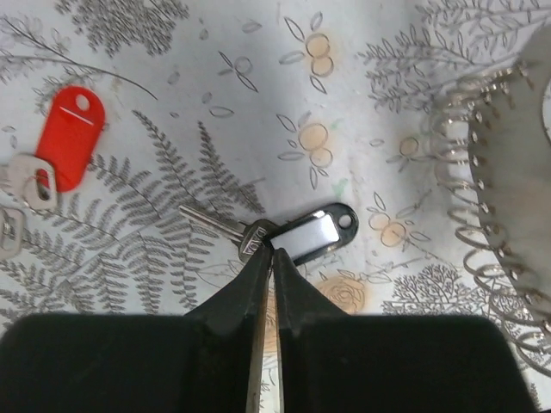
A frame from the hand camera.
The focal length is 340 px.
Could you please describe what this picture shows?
A dark gripper is above a pale patterned surface with a black key tag and a key near its tips, a red tag and other metal key pieces to the left, and a grey object with a wire spiral edge to the right.
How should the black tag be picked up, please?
Grip it gently by its sides and lift slowly, as a key may come up with it.
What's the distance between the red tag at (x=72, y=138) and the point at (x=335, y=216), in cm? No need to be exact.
12
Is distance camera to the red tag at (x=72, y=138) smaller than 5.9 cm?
no
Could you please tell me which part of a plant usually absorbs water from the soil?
The roots.
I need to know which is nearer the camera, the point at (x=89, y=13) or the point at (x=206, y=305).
point at (x=206, y=305)
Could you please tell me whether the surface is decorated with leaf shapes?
Yes, it is.
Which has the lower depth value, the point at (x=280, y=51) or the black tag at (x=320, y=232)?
point at (x=280, y=51)
